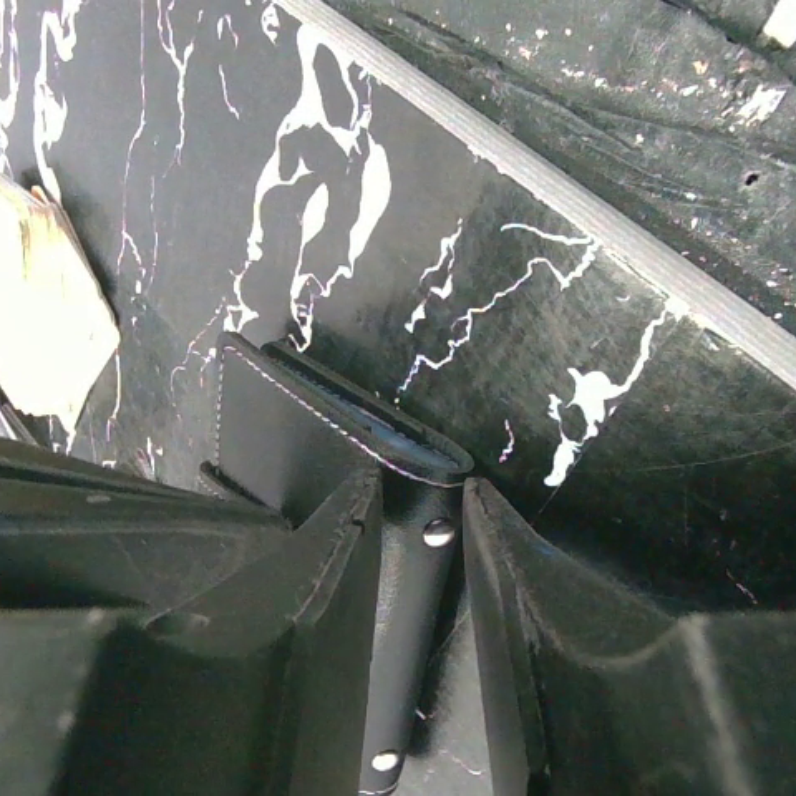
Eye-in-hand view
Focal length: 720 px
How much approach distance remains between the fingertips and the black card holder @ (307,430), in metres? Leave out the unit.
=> 0.018
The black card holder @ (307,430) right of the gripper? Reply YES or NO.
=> NO.
